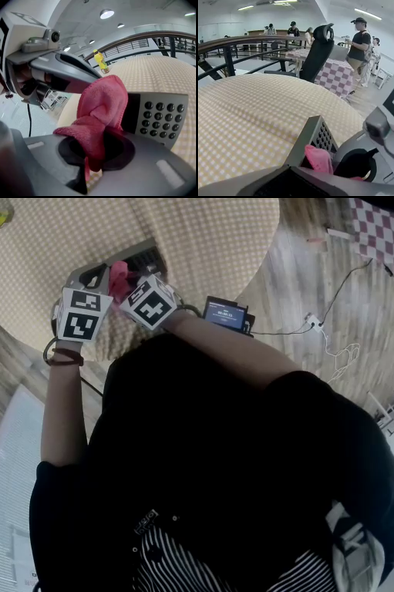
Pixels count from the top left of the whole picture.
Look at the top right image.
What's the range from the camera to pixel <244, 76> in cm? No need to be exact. 59 cm
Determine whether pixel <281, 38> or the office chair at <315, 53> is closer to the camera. the office chair at <315, 53>
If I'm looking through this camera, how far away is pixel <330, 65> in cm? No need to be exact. 142 cm
